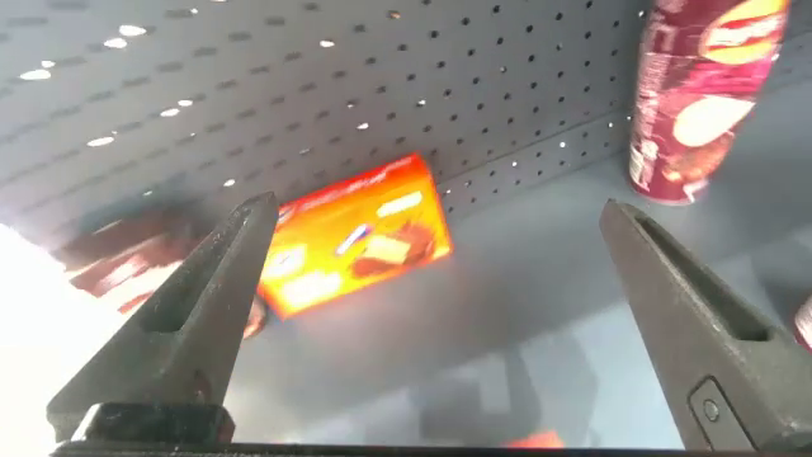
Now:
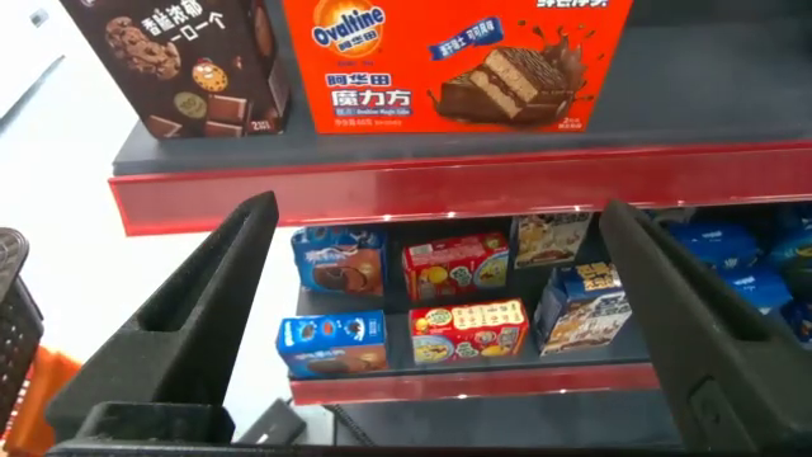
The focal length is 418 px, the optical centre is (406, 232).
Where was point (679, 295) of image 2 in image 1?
on the gripper
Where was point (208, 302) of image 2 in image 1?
on the gripper
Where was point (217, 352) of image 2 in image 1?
on the gripper
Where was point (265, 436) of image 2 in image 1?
out of view
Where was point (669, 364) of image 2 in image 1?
on the gripper
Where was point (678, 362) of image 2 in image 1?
on the gripper
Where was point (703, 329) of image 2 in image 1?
on the gripper
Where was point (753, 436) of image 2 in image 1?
on the gripper
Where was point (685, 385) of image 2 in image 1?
on the gripper
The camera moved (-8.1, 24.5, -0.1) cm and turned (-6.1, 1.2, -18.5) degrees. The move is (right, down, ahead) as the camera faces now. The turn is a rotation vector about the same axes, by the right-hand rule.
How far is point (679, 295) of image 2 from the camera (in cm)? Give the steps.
In image 1: it moves with the camera, so can't triangulate
Depth by eye ≈ 8.9 cm
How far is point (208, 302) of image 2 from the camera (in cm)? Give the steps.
In image 1: it moves with the camera, so can't triangulate
Depth by eye ≈ 8.6 cm
